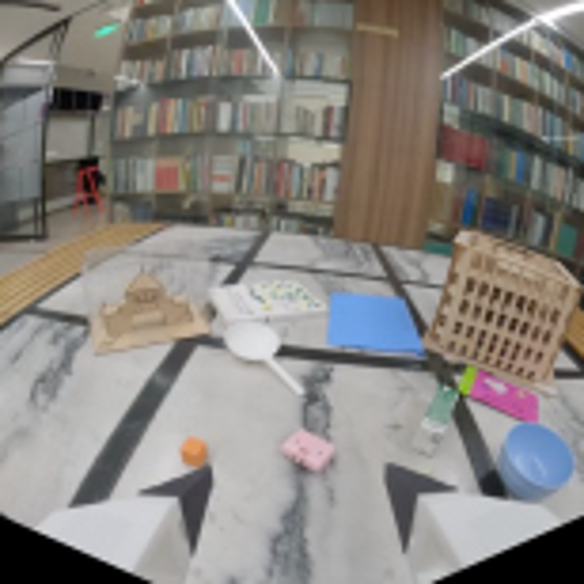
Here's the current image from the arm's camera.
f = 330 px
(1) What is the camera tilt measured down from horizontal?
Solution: 22°
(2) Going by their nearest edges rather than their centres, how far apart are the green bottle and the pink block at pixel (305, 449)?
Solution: 134 millimetres
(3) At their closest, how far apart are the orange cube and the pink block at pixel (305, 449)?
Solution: 106 millimetres
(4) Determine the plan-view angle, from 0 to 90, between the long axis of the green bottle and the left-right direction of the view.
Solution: 54°
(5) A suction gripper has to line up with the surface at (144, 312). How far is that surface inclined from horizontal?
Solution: 88°
